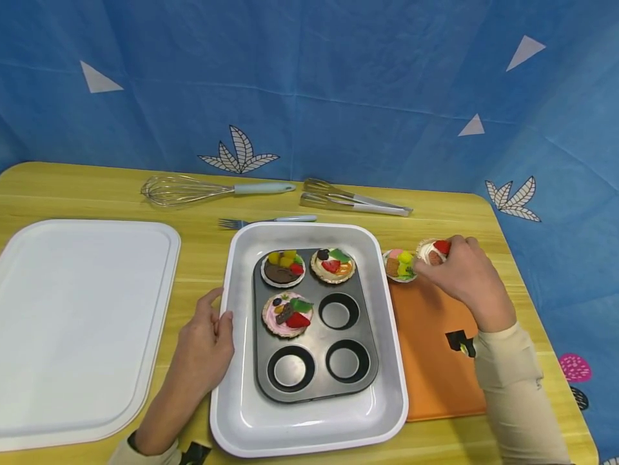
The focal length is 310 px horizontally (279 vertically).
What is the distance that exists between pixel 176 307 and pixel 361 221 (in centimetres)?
37.8

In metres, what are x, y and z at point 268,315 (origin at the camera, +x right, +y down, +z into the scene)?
(-0.059, 0.135, 0.472)

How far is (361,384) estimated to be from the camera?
460 mm

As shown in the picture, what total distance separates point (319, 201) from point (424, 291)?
28.7cm

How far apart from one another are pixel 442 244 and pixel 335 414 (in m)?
0.314

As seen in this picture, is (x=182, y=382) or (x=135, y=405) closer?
(x=182, y=382)

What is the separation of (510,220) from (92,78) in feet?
2.791

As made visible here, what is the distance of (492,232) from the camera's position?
661 mm

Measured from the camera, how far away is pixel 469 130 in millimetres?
566

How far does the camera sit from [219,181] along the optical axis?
0.663 m

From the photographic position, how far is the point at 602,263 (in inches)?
20.80

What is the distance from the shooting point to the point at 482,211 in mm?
695

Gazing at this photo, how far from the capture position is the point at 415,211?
67.9 centimetres

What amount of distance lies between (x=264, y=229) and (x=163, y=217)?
0.644 feet

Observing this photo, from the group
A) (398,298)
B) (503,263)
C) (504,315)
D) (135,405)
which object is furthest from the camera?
(503,263)

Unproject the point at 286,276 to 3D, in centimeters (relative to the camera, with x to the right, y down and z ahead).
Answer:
(-3.6, 7.7, 50.3)

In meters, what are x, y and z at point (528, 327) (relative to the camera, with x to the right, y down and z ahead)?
(0.407, 0.197, 0.548)

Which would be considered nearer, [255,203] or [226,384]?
[226,384]

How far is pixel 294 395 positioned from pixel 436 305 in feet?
0.981

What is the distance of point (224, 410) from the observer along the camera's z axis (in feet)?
1.403

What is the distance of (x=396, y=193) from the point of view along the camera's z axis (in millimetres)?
705

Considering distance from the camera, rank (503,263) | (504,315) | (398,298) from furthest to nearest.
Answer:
(503,263) → (398,298) → (504,315)

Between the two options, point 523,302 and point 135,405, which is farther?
point 523,302
